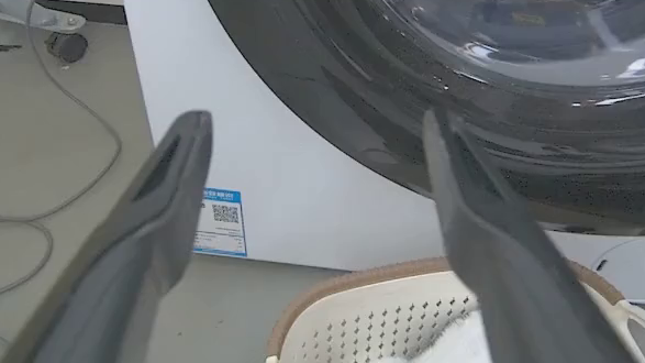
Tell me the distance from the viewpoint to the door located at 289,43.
37.8 cm

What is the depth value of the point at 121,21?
103.9 cm

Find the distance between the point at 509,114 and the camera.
40.6 cm

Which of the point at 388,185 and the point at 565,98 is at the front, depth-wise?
the point at 565,98

